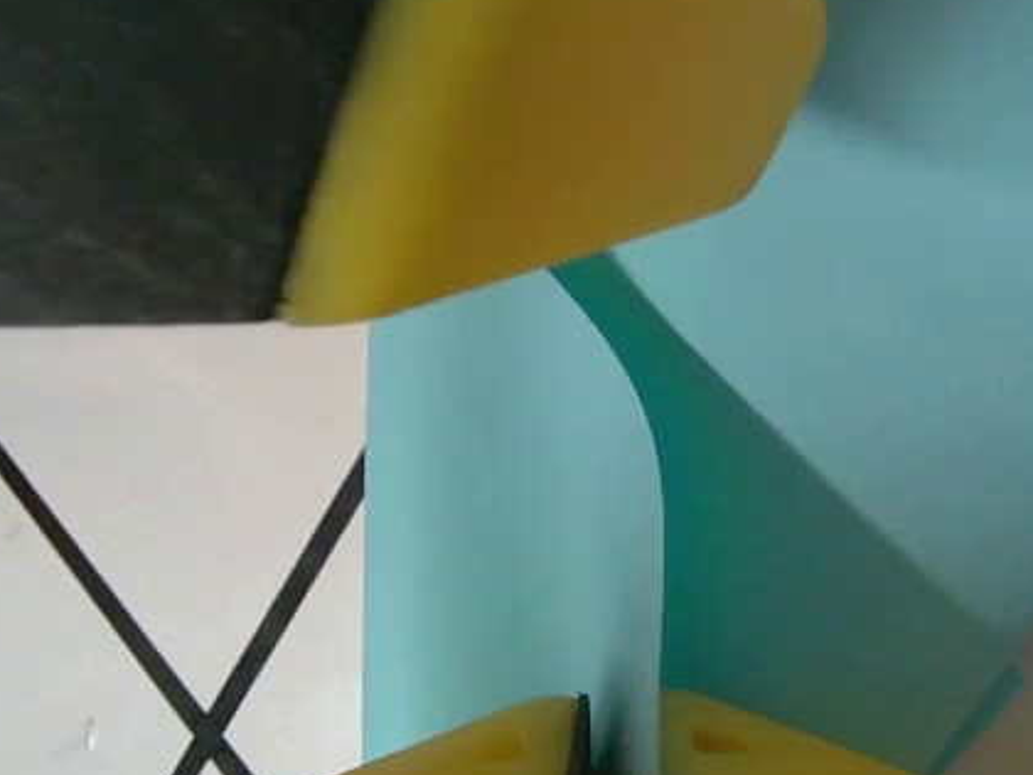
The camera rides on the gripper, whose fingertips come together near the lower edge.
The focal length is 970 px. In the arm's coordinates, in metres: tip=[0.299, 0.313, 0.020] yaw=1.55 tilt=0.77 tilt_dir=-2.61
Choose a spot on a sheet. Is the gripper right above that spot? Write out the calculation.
Sheet: at (505, 525)
Going straight down, the gripper lands at: (611, 745)
Gap right in the picture: about -0.014 m
Gap up in the picture: about 0.021 m
Picture right, in the arm's axes = (cos(yaw), sin(yaw)) = (cos(1.55), sin(1.55)) = (0.021, 1.000)
Picture up, in the arm's axes = (-sin(yaw), cos(yaw)) = (-1.000, 0.021)
Move = gap right * picture right + gap up * picture up = -0.014 * (0.021, 1.000) + 0.021 * (-1.000, 0.021) = (-0.021, -0.014) m
Goal = tip + move = (0.299, 0.313) + (-0.021, -0.014) = (0.278, 0.299) m
Length of the move = sqrt((-0.021)^2 + (-0.014)^2) = 0.025 m
Lined up (within 0.02 m)? 0.025 >= 0.02, so no
